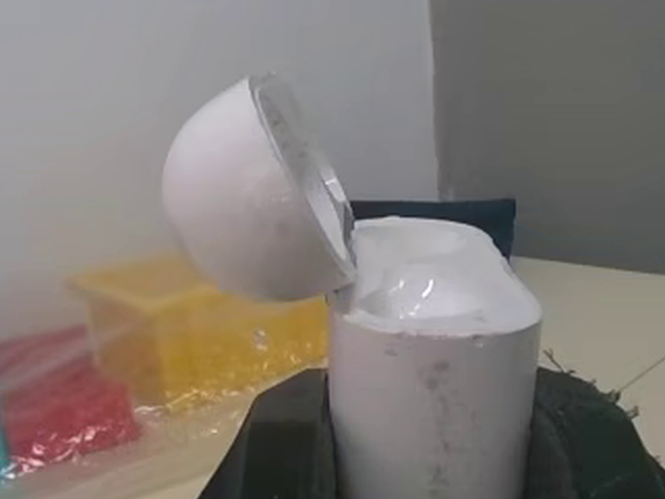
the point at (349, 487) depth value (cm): 8
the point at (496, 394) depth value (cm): 7
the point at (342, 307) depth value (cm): 8
